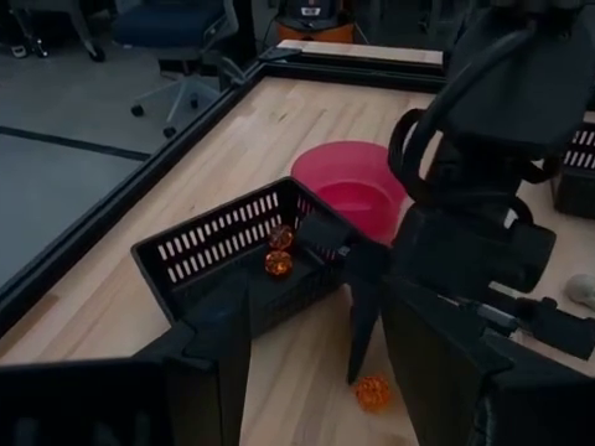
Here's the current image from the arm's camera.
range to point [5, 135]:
89.5 inches
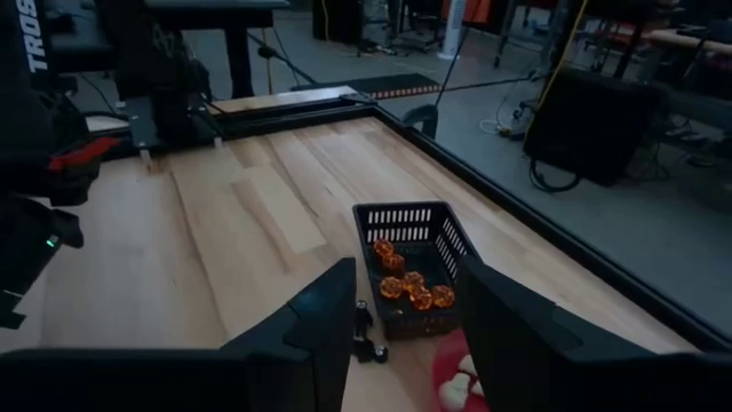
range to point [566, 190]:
83.2 inches
